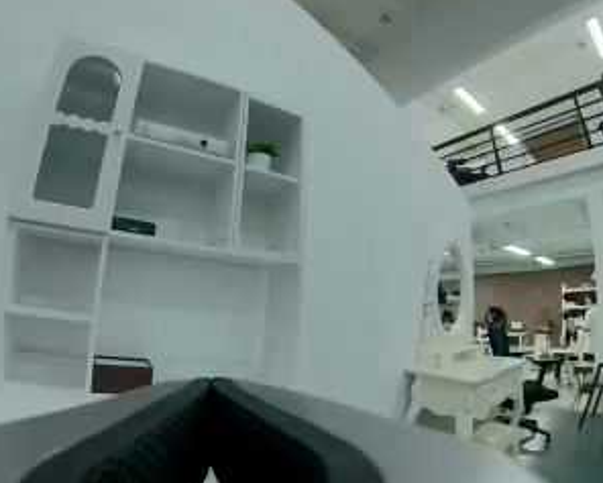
**Question:** Judging from the image, how far is pixel <243, 106> from the brown box at pixel <119, 376>? Roughly is fine. Reply in plain English.
**Answer:** In the real scene, pixel <243, 106> and the brown box at pixel <119, 376> are separated by 1.05 m, point to point.

**Question:** From where this photo was taken, how far away is the brown box at pixel <119, 376>? Roughly is fine. Reply in plain English.
**Answer:** In camera coordinates, the brown box at pixel <119, 376> has a depth of 0.81 m.

**Question:** Estimate how far from the lens pixel <359, 180> is. Roughly is fine. Reply in plain English.
**Answer:** From where the picture was taken, pixel <359, 180> is about 1.77 m away.

**Question:** Work out how far pixel <141, 23> is from the camera's viewpoint. Roughly is fine. Reply in plain English.
**Answer:** Judging by eye, pixel <141, 23> is 1.08 m from the camera.

**Question:** Estimate depth: pixel <243, 106>. Roughly is fine. Reply in plain English.
**Answer:** Pixel <243, 106> is at a depth of 1.10 m.

**Question:** Distance to pixel <170, 35> exceeds distance to pixel <111, 35> by how much? Roughly is fine. Reply in plain English.
**Answer:** Relative to the camera, pixel <170, 35> is deeper than pixel <111, 35> by 0.17 m.

**Question:** If I'm looking through this camera, how far away is pixel <259, 223>? Roughly is fine. Reply in plain English.
**Answer:** Along the camera's viewing axis, pixel <259, 223> is 1.35 m out.

